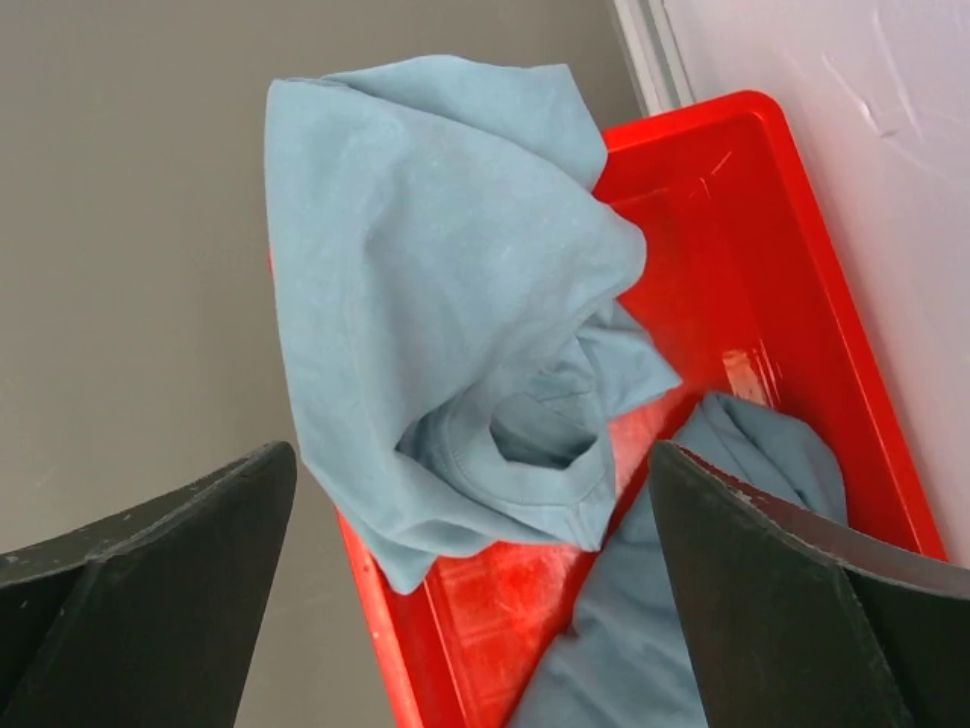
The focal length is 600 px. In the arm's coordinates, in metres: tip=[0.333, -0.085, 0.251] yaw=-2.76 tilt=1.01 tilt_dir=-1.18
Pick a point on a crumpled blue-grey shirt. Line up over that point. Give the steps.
Crumpled blue-grey shirt: at (440, 273)
Where the gripper would land: (475, 452)
Offset right in the image ≈ -0.017 m
Offset up in the image ≈ 0.083 m
Image right, in the arm's axes = (cos(yaw), sin(yaw)) = (cos(-2.76), sin(-2.76)) = (-0.928, -0.372)
Image up, in the arm's axes = (-sin(yaw), cos(yaw)) = (0.372, -0.928)
Move = offset right × image right + offset up × image up = -0.017 × (-0.928, -0.372) + 0.083 × (0.372, -0.928) = (0.047, -0.071) m
Target = tip + move = (0.333, -0.085) + (0.047, -0.071) = (0.380, -0.156) m
Distance to move = √(0.047² + (-0.071)²) = 0.085 m
Already lined up (within 0.02 m)? 0.085 ≥ 0.02, so no
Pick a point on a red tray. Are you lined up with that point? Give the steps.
Red tray: at (758, 258)
Where the gripper would land: (475, 452)
Offset right in the image ≈ 0.172 m
Offset up in the image ≈ 0.119 m
Image right, in the arm's axes = (cos(yaw), sin(yaw)) = (cos(-2.76), sin(-2.76)) = (-0.928, -0.372)
Image up, in the arm's axes = (-sin(yaw), cos(yaw)) = (0.372, -0.928)
Move = offset right × image right + offset up × image up = 0.172 × (-0.928, -0.372) + 0.119 × (0.372, -0.928) = (-0.115, -0.174) m
Target = tip + move = (0.333, -0.085) + (-0.115, -0.174) = (0.218, -0.259) m
Distance to move = √((-0.115)² + (-0.174)²) = 0.209 m
Lined up (within 0.02 m)? 0.209 ≥ 0.02, so no
